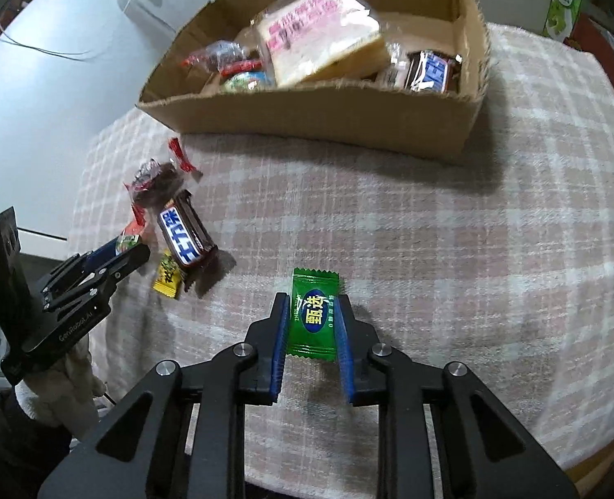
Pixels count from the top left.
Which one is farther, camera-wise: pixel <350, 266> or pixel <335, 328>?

Pixel <350, 266>

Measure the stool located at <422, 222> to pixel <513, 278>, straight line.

Not in frame

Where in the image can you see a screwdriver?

Not in the image

